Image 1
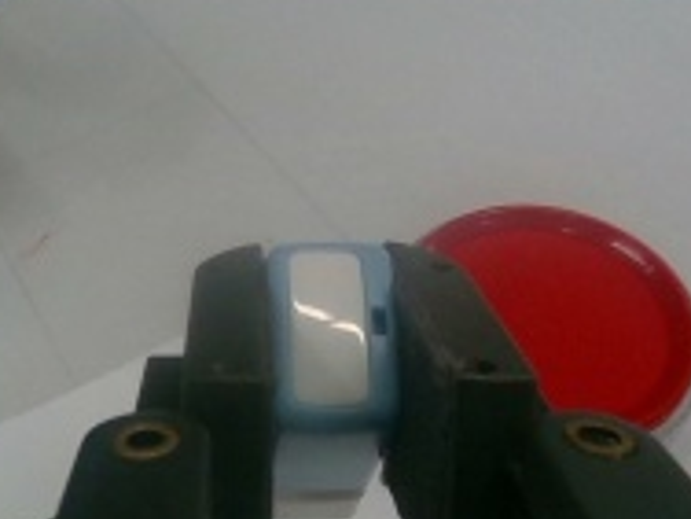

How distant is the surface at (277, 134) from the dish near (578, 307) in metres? ~0.119 metres
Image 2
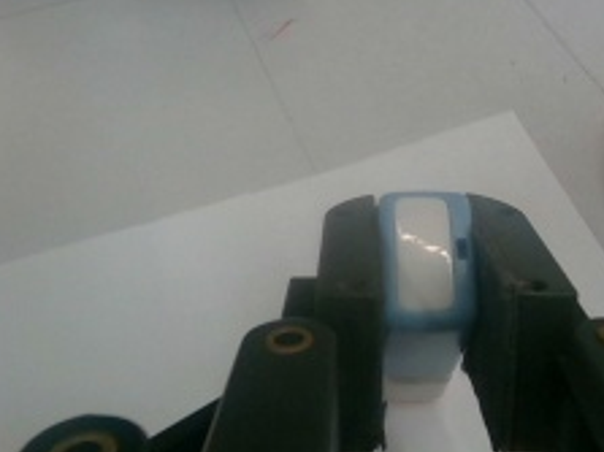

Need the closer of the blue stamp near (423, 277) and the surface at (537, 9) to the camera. It looks like the blue stamp near (423, 277) is nearer.
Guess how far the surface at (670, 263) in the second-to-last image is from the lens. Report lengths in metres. The camera is 0.242 metres from the surface at (670, 263) in the second-to-last image.
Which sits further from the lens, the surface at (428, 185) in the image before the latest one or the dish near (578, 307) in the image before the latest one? The surface at (428, 185) in the image before the latest one is the farther one.
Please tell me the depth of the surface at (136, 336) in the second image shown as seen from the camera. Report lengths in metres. 0.143 metres or so.
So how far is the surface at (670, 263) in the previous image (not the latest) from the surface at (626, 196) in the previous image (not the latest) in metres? My estimate is 0.028 metres.
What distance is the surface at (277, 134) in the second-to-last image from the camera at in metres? The camera is 0.279 metres from the surface at (277, 134) in the second-to-last image.
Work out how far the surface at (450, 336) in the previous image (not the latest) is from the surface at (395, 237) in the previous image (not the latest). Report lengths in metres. 0.176 metres or so.
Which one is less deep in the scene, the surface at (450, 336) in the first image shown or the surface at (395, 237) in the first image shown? I'd say the surface at (450, 336) in the first image shown.
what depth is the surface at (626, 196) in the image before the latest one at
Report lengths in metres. Close to 0.260 metres.
